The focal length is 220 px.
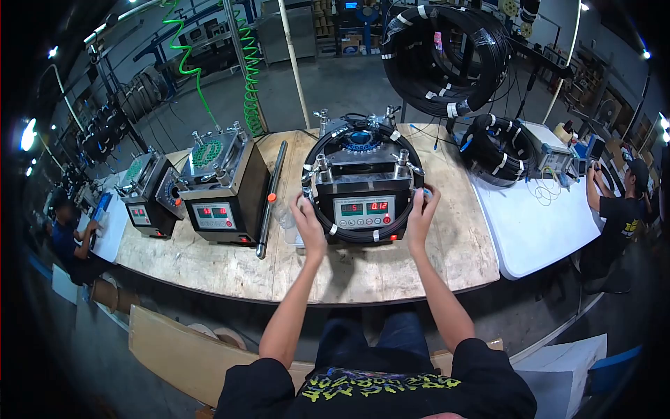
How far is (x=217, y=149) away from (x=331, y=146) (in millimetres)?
336

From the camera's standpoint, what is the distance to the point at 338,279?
581 mm

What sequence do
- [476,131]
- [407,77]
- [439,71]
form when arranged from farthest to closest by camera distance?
[476,131] > [439,71] > [407,77]

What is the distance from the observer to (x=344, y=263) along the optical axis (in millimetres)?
611

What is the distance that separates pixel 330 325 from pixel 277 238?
346 mm

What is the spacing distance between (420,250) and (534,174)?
0.806m

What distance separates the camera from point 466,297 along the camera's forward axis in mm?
1094

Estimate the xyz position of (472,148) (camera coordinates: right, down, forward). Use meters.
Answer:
(0.517, -0.195, 0.777)

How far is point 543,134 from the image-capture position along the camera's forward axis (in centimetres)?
73.3

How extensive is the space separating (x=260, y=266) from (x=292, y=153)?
0.482 metres

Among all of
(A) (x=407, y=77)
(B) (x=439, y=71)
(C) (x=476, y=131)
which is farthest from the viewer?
(C) (x=476, y=131)

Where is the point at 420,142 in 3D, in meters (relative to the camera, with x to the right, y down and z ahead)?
(0.306, -0.227, 0.868)

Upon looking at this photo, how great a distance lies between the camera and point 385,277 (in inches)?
22.67

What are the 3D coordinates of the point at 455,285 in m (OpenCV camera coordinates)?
(0.316, 0.267, 0.539)

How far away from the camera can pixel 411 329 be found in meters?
0.554

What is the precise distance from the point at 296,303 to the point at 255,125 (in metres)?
0.839

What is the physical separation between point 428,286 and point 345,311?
40.8 centimetres

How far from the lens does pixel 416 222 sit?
17.58 inches

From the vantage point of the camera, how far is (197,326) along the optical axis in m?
0.834

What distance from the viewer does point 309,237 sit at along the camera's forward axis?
0.463 metres

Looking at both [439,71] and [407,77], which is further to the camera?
[439,71]
